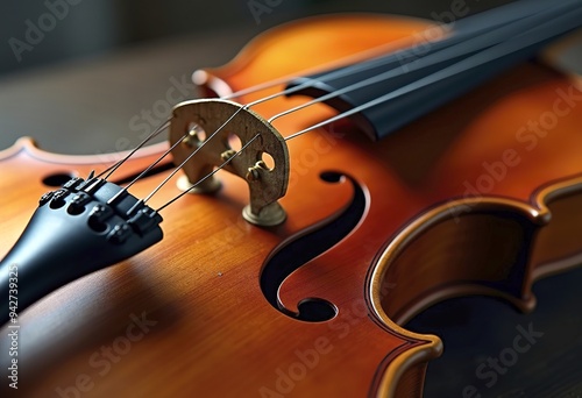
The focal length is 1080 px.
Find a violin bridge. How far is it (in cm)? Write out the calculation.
Location: (222, 150)
Opposite edges: (176, 106), (285, 215)
Size in the image = sqrt((285 - 176)**2 + (215 - 106)**2) = 154 px
Physical size ~ 4.4 cm
Depth = focal length * physical size / size in the image = 1080 * 4.4 / 154 = 30.9 cm
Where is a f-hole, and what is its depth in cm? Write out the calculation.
Location: (311, 251)
Opposite edges: (279, 311), (354, 180)
Size in the image = sqrt((354 - 279)**2 + (311 - 180)**2) = 151 px
Physical size ~ 4.3 cm
Depth = focal length * physical size / size in the image = 1080 * 4.3 / 151 = 30.8 cm
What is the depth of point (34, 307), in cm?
27.1
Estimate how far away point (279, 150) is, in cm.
29.2
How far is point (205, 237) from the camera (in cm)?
30.0
